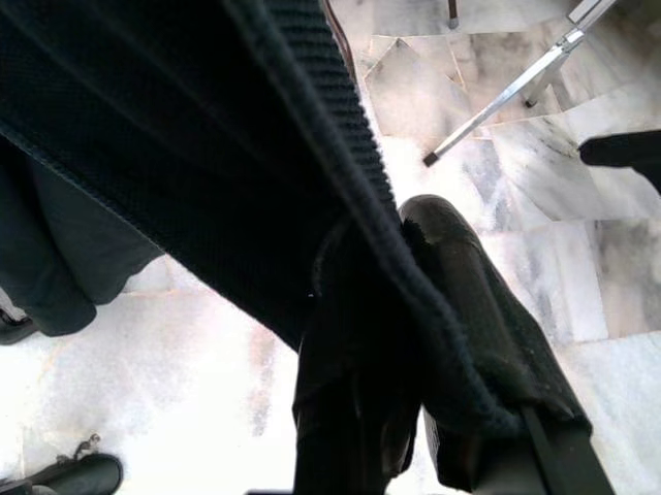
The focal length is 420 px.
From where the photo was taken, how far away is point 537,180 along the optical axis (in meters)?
1.108

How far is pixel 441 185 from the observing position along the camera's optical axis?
100.3cm

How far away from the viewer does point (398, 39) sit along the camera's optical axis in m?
1.138

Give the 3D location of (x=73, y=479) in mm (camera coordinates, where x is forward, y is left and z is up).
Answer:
(593, 368, -335)

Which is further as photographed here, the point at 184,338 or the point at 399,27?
the point at 399,27

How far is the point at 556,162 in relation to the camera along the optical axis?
1.156 meters

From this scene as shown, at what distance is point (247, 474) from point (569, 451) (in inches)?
29.14

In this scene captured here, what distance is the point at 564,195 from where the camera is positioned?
3.674 ft

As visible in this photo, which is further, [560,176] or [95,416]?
[560,176]

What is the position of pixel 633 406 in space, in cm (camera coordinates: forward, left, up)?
(95.3, -69.4, -37.3)

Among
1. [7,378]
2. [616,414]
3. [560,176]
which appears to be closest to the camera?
[7,378]

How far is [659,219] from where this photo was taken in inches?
47.32

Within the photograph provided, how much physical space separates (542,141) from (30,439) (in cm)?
131.7

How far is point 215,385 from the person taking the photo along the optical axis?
72.7cm

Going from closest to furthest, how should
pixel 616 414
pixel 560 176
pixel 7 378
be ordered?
1. pixel 7 378
2. pixel 616 414
3. pixel 560 176

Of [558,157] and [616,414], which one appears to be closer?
[616,414]

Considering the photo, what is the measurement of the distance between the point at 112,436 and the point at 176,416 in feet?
0.321

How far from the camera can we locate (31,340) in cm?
66.9

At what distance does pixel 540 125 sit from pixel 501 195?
1.030ft

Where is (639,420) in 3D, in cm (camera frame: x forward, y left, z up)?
(94.6, -70.2, -40.0)

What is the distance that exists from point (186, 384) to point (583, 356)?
0.865m

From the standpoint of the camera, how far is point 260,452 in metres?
0.710

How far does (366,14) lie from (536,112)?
1.849 ft
